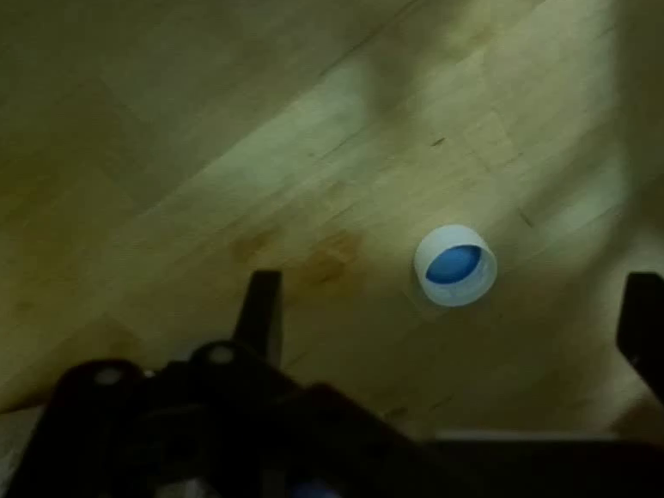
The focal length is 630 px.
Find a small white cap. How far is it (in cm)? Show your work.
Location: (435, 255)
Edges: (417, 279), (491, 252)
Size in the image = √((491 − 417)² + (279 − 252)²) = 79 px
Physical size ≈ 3.2 cm
Distance = focal length × physical size / size in the image = 630 × 3.2 / 79 = 25.5 cm
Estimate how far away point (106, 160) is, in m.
0.213
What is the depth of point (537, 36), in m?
0.215
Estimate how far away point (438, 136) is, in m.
0.228
